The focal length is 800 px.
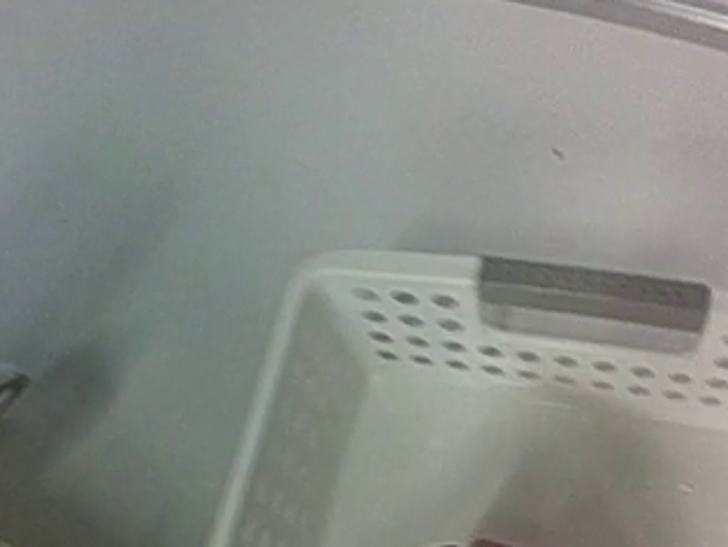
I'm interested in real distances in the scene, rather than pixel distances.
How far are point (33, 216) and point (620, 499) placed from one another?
1.153ft

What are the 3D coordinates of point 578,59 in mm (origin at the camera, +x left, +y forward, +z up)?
(-117, 413, 116)

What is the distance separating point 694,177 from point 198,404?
25.9cm

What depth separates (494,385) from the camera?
1.056ft

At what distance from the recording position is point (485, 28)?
1.430 feet

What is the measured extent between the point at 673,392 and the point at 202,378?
0.208 m

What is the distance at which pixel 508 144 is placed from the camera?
1.291 feet

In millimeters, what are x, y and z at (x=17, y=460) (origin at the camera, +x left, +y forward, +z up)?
(171, 360, -91)

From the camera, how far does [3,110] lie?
0.500 metres

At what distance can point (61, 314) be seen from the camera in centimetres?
39.9

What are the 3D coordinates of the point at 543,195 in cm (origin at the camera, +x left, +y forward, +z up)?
(-8.6, 37.5, 3.8)

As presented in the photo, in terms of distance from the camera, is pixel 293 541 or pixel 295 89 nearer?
pixel 293 541

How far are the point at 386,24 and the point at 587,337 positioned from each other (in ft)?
0.830

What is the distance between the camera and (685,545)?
11.09 inches

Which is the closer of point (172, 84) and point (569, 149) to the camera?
point (569, 149)

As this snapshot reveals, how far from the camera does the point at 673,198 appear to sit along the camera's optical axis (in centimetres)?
36.0

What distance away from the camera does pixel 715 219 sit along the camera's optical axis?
0.350 meters

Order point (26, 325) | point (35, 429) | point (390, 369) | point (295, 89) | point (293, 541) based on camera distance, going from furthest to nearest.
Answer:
1. point (295, 89)
2. point (26, 325)
3. point (35, 429)
4. point (390, 369)
5. point (293, 541)

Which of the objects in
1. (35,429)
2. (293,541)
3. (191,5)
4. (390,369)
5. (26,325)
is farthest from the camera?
(191,5)

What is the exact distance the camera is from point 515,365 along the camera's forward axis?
0.996 ft

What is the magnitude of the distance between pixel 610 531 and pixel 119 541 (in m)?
0.211

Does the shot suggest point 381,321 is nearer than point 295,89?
Yes

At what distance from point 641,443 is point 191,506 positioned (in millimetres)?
193
